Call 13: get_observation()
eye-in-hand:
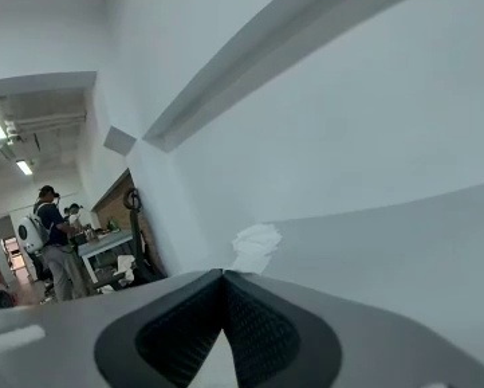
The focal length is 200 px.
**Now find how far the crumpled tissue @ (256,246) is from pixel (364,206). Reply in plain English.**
Straight line: 39.9 cm.

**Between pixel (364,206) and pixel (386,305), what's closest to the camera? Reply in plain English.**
The closer one is pixel (386,305).

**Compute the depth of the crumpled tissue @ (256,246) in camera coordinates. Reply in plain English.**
It's roughly 68.0 cm from the lens.

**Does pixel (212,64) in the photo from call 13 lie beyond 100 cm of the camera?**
no

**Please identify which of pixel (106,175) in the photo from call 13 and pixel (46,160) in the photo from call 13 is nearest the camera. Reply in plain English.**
pixel (106,175) in the photo from call 13

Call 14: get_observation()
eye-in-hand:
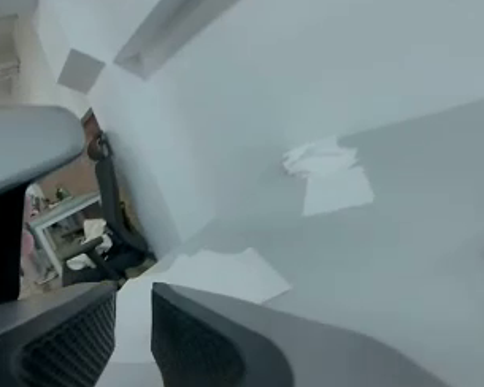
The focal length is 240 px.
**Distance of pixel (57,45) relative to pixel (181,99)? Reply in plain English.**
Looks like 78.7 cm.

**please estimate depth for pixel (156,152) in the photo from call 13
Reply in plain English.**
Close to 135.4 cm.

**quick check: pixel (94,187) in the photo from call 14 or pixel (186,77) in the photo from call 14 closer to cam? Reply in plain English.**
pixel (186,77) in the photo from call 14

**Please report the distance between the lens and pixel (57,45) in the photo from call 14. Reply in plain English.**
About 89.1 cm.

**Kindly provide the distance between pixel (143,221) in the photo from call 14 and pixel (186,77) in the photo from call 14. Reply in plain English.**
approx 94.5 cm

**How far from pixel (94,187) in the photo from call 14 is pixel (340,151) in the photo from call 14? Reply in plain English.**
approx 246.8 cm

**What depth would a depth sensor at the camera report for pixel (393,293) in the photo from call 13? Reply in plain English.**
I'd estimate 29.5 cm.

